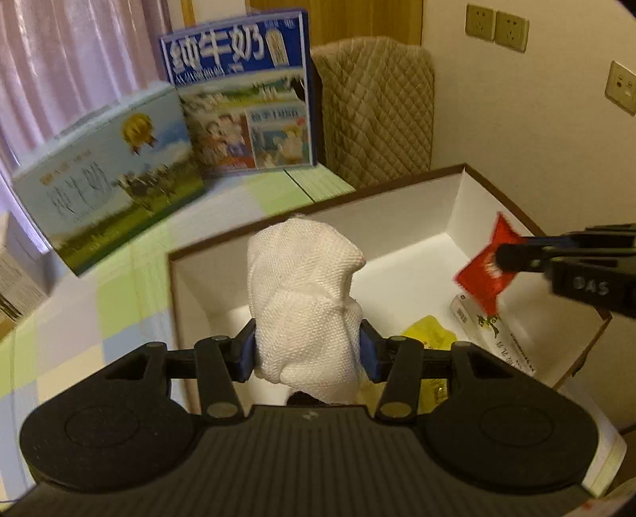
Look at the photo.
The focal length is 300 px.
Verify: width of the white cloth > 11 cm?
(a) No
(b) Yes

a

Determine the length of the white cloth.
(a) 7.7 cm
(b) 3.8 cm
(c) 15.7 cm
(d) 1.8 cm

a

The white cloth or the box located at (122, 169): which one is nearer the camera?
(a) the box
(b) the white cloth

b

